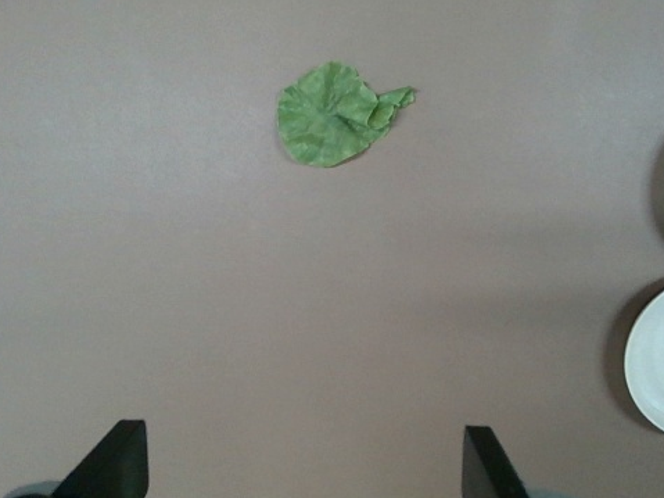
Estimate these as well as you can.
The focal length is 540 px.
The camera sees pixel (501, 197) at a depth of 60 centimeters.
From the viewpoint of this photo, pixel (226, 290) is 63 centimeters away.
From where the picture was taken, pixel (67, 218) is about 63 centimeters away.
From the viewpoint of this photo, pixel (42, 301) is 64 centimeters away.
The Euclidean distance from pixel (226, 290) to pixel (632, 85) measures 51 centimeters.
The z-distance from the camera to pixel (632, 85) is 58 centimeters.
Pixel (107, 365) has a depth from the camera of 65 centimeters.
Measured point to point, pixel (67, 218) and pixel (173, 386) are 23 centimeters apart.
